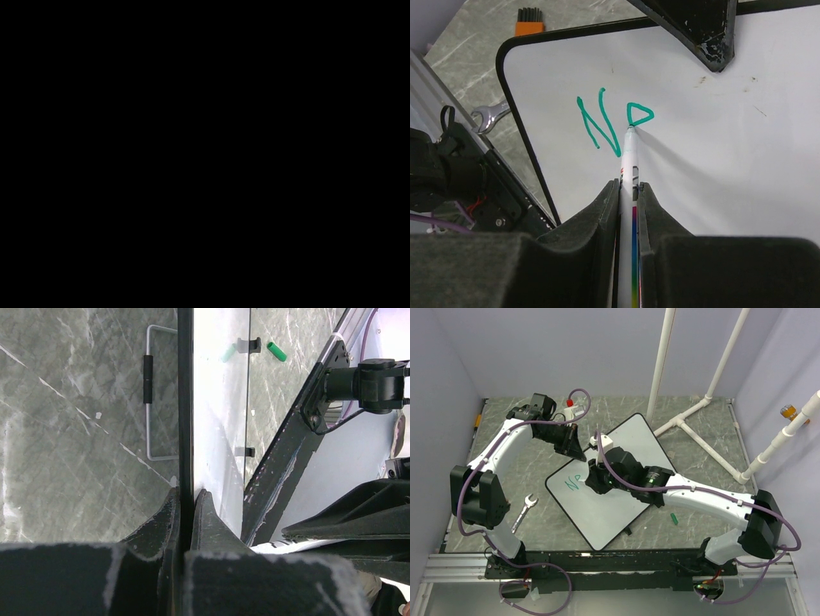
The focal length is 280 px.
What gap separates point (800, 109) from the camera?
0.144 metres

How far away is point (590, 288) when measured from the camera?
0.211ft

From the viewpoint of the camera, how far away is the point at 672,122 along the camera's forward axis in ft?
0.569

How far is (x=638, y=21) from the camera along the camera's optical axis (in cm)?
15.0

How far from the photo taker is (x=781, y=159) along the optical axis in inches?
6.37

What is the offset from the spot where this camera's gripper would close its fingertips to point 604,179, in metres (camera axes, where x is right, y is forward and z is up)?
(-0.016, 0.068, -0.001)

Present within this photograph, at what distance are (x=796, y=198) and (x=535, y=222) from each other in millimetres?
327

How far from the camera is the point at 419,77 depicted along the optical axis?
52.0cm

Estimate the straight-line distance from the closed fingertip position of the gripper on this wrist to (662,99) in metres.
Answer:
0.059

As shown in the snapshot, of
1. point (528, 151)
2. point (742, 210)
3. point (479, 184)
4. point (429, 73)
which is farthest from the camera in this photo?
point (429, 73)

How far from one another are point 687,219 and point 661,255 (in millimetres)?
181

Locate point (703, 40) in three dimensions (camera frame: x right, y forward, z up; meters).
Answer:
(0.044, 0.136, 0.057)

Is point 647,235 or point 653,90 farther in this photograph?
point 653,90

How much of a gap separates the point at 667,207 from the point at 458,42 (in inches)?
18.96

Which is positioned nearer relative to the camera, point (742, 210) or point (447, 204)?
point (742, 210)

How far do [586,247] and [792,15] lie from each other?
0.140 meters

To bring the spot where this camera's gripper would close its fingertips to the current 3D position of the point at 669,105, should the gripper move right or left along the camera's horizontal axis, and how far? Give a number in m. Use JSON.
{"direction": "right", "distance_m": 0.026}

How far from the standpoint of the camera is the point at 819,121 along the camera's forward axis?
0.472 feet

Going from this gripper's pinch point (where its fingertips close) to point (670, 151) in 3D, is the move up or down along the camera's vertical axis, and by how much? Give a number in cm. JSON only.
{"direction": "up", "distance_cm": 2.0}

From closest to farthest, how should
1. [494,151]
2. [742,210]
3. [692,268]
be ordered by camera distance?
[692,268] → [742,210] → [494,151]

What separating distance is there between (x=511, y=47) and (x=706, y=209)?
6.78 inches

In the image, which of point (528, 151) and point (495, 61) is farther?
point (528, 151)

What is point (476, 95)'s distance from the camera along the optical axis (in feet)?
1.533

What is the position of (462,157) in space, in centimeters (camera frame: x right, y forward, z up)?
(-21.4, 41.2, -0.5)

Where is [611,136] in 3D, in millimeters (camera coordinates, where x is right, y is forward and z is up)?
(-2, 195, 12)

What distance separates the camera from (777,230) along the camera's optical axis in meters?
0.186

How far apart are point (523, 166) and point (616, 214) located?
12.81 inches
